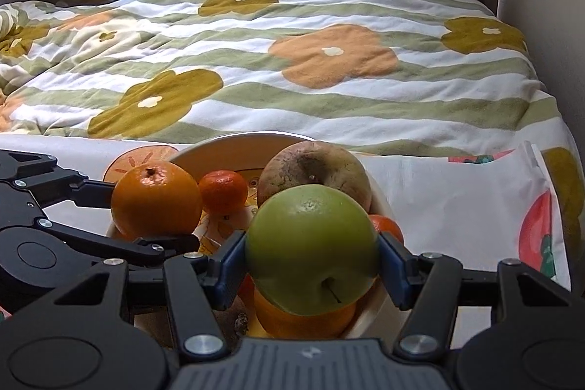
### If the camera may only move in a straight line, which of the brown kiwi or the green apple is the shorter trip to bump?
the green apple

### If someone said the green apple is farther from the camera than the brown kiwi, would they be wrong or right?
wrong

